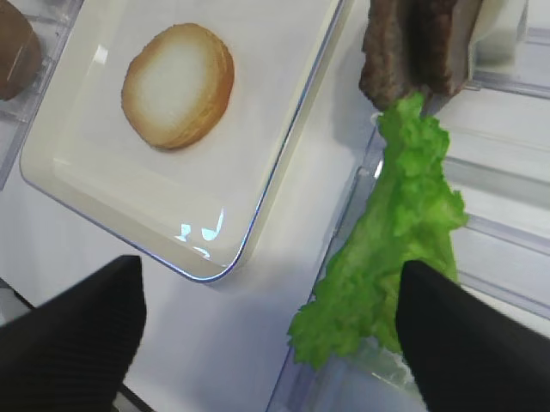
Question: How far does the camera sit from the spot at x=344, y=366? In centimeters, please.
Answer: 23.0

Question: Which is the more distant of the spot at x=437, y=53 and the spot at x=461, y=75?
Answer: spot at x=461, y=75

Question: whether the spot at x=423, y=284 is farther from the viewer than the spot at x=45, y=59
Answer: No

